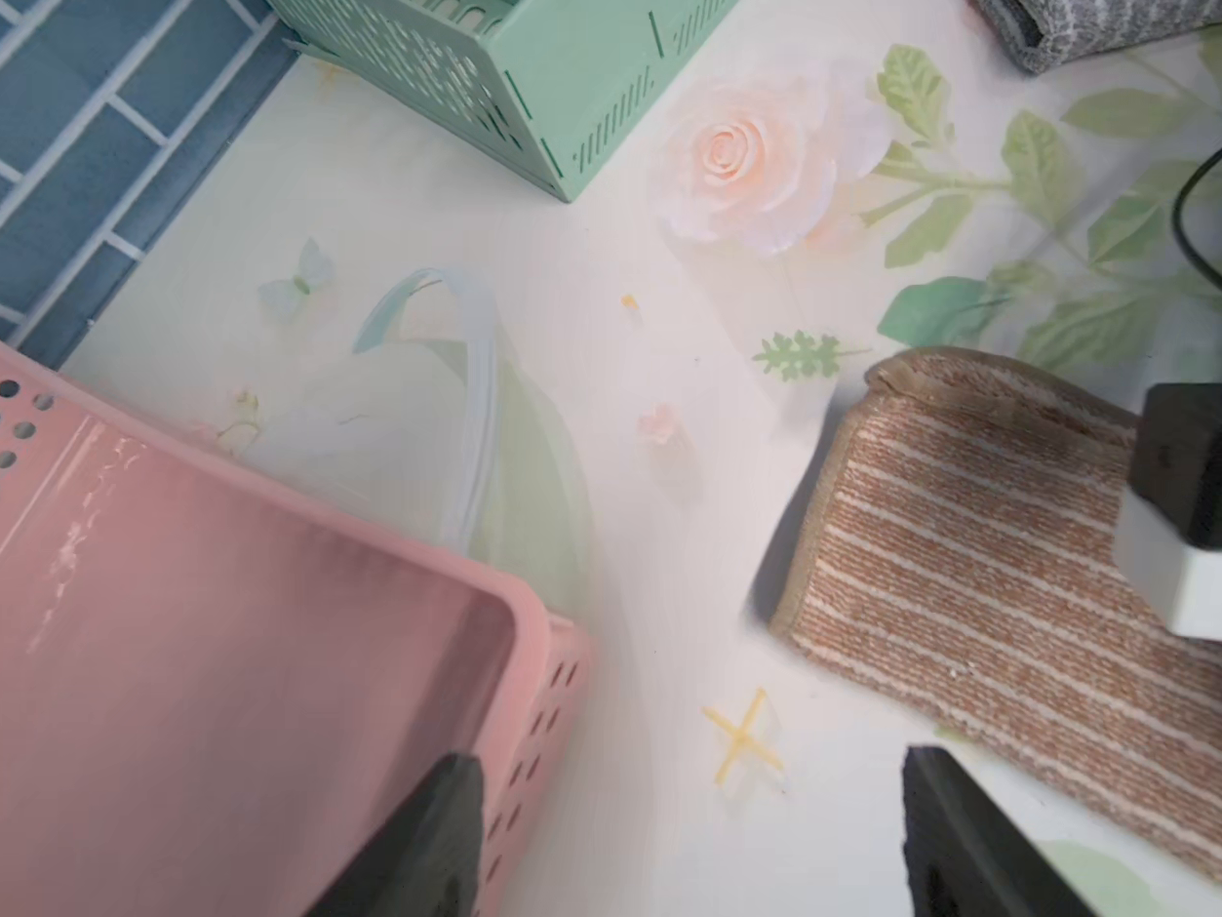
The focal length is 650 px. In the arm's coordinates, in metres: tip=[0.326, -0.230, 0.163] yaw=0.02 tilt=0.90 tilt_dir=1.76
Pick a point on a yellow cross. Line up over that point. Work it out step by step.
Yellow cross: pixel (735, 731)
Going straight down, the gripper lands at: (789, 706)
Offset right in the picture ≈ -0.018 m
Offset up in the picture ≈ -0.008 m
Picture right, in the arm's axes = (cos(yaw), sin(yaw)) = (cos(0.02), sin(0.02)) = (1.000, 0.020)
Picture up, in the arm's axes = (-sin(yaw), cos(yaw)) = (-0.020, 1.000)
Move = offset right * picture right + offset up * picture up = -0.018 * (1.000, 0.020) + (-0.008) * (-0.020, 1.000) = (-0.018, -0.008) m
New position = tip + move = (0.326, -0.230) + (-0.018, -0.008) = (0.308, -0.238) m
Distance to move = sqrt((-0.018)^2 + (-0.008)^2) = 0.01970 m
Lined up to begin with (within 0.02 m)? 0.01970 < 0.02, so yes
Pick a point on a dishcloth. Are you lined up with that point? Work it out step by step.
Dishcloth: pixel (957, 593)
Going straight down, the gripper lands at: (789, 706)
Offset right in the picture ≈ 0.062 m
Offset up in the picture ≈ 0.034 m
Picture right, in the arm's axes = (cos(yaw), sin(yaw)) = (cos(0.02), sin(0.02)) = (1.000, 0.020)
Picture up, in the arm's axes = (-sin(yaw), cos(yaw)) = (-0.020, 1.000)
Move = offset right * picture right + offset up * picture up = 0.062 * (1.000, 0.020) + 0.034 * (-0.020, 1.000) = (0.061, 0.035) m
New position = tip + move = (0.326, -0.230) + (0.061, 0.035) = (0.387, -0.195) m
Distance to move = sqrt(0.061^2 + 0.035^2) = 0.070 m
Lined up (within 0.02 m)? 0.070 >= 0.02, so no
